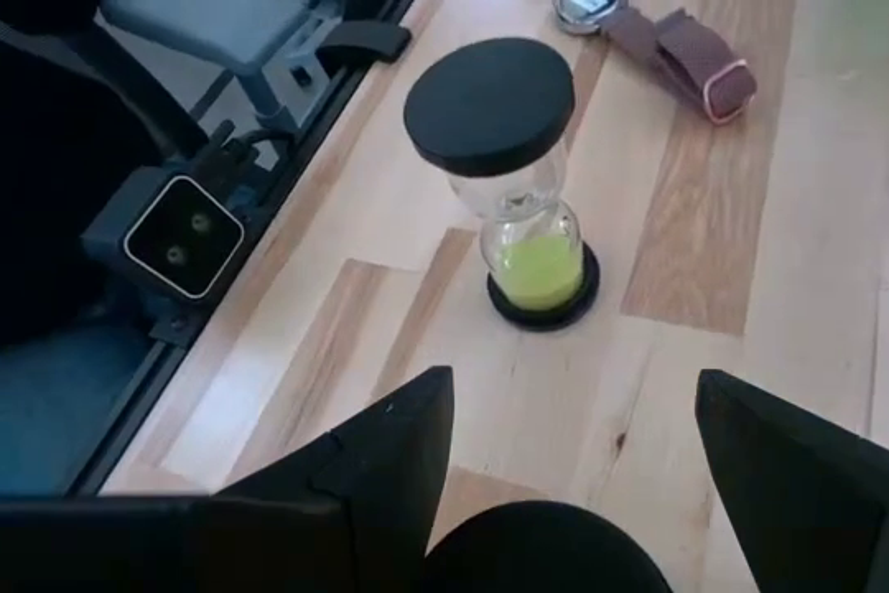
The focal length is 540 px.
> Name the side of the black top cap near x=489, y=104 where the brown strap near x=674, y=43 isn't, right or left.
left
> If the gripper always grabs whichever remaining object is closest to the camera, would it grab the black top cap near x=489, y=104 later than the brown strap near x=674, y=43?
no
> To grab the brown strap near x=674, y=43, should the operator jog the gripper to the right or left, as seen in the camera image?
right
> Adding atmospheric haze in post, where far objects fade toward gray, which of the black top cap near x=489, y=104 or the brown strap near x=674, y=43 would keep more of its original color?
the black top cap
